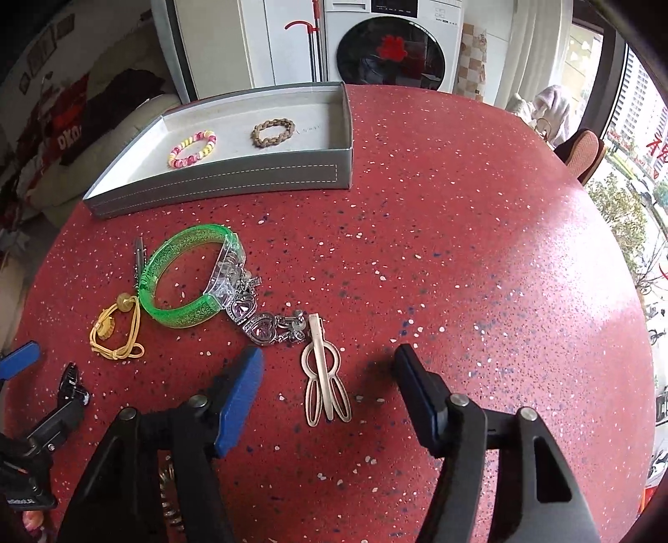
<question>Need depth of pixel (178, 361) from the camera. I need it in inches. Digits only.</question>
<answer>4.9</answer>
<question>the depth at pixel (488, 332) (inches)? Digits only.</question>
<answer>5.0</answer>
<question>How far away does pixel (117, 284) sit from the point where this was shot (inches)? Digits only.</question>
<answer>6.1</answer>
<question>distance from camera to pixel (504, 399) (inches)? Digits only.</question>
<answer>4.2</answer>
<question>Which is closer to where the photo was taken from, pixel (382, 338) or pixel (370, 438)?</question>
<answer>pixel (370, 438)</answer>
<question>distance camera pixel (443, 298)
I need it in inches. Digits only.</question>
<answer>5.5</answer>
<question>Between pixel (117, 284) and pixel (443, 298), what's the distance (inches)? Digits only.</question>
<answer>9.3</answer>
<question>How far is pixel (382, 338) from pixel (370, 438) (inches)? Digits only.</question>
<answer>2.0</answer>
